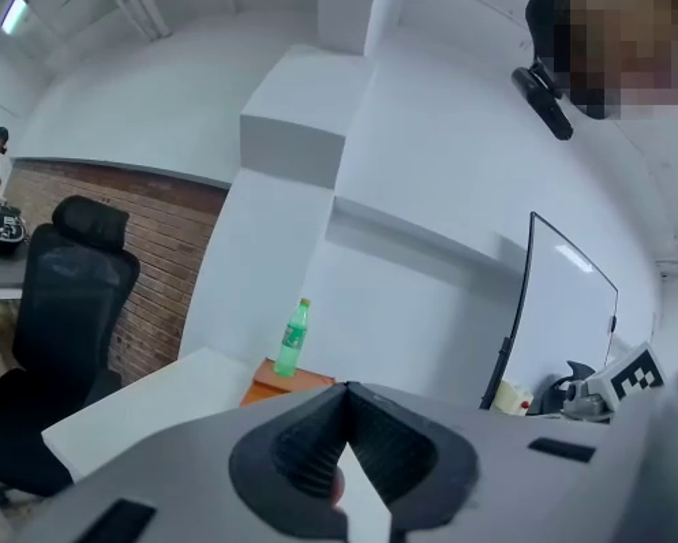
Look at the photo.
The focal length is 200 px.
Question: The spot at pixel (158,311) — depth? (Unit: centimetres)
Answer: about 85 centimetres

Question: From this vantage point, how far off is the spot at pixel (529,265)? (Unit: centimetres)
Answer: about 67 centimetres

Question: how far away is the spot at pixel (272,225) from the camera in this shot
(Unit: centimetres)
Answer: about 73 centimetres

